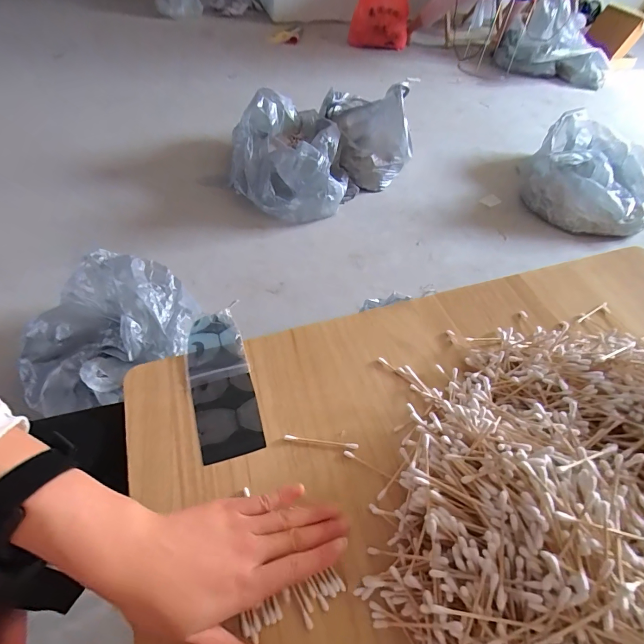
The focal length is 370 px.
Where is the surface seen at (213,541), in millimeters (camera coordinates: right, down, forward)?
(-80, 162, 271)

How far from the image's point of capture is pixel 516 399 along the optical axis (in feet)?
1.228

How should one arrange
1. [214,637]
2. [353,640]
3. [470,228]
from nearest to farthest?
[214,637]
[353,640]
[470,228]

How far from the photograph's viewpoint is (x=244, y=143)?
4.614 ft

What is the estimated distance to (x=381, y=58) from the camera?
215.3cm

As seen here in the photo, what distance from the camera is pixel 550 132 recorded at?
1616mm

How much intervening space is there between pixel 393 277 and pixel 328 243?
25.8 cm

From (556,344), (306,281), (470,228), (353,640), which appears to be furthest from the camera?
(470,228)

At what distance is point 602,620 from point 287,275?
1080 mm

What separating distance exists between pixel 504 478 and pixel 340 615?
0.164 m

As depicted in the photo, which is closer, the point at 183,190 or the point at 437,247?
the point at 437,247

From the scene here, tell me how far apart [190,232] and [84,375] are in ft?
2.494

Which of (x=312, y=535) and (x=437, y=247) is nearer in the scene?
(x=312, y=535)

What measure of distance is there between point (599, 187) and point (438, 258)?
66.1 cm

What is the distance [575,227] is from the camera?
1411 mm

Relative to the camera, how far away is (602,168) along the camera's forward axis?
1.310 metres

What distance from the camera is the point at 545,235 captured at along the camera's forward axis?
138.5 cm

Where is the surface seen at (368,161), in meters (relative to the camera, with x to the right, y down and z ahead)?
(0.187, -0.647, 1.477)

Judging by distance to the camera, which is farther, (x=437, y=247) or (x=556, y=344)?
(x=437, y=247)

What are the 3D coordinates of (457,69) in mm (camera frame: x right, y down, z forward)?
(848, -1581, 2298)

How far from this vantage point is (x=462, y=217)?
57.95 inches

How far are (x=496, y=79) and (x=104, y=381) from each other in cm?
268.1

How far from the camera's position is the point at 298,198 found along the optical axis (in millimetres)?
1314
